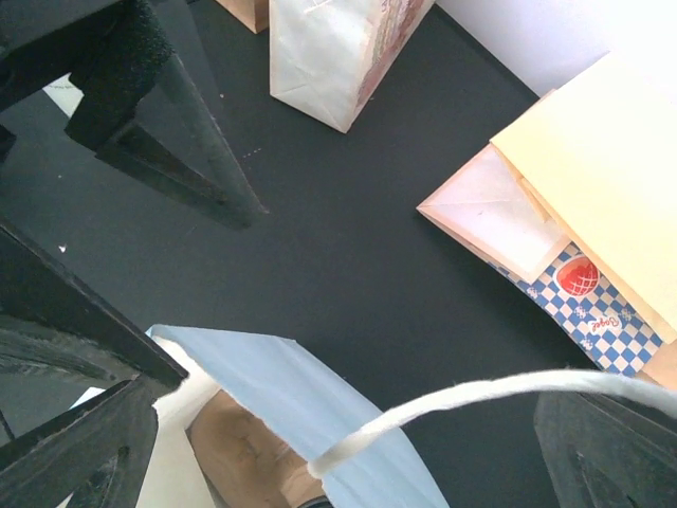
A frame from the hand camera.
**dist point column 53, row 89 to point column 296, row 133, in centimeters? Round it.**
26 centimeters.

**Give me the range from the camera to point column 382, row 16. Give it in centimeters. Round it.**
39 centimeters.

**How far does the camera sit from point column 296, row 133, in centimeters? Round it.**
51 centimeters.

**Distance between point column 234, row 291 and point column 382, row 16 please
Give it in centimeters. Round it.**
31 centimeters.

